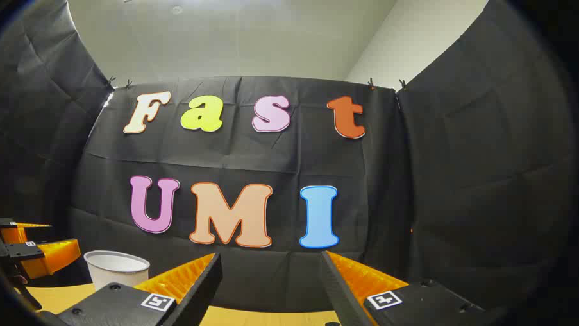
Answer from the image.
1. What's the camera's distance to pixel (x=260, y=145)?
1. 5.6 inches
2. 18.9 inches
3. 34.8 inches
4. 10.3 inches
3
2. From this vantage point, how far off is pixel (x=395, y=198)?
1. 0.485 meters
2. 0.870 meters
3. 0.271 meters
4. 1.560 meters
2
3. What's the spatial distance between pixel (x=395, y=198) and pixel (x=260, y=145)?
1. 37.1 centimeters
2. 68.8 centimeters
2
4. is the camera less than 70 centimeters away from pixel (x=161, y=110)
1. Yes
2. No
2
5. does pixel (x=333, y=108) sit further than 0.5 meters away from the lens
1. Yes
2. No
1
